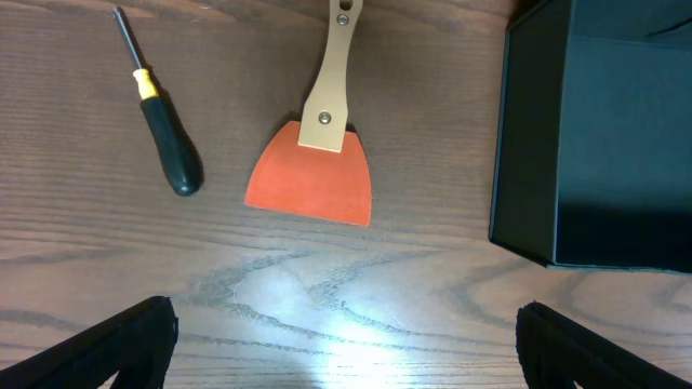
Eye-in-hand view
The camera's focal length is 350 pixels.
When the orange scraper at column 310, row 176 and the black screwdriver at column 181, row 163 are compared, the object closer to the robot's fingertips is the orange scraper.
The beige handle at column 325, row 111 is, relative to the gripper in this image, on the left.
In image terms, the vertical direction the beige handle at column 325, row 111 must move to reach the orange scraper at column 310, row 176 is down.
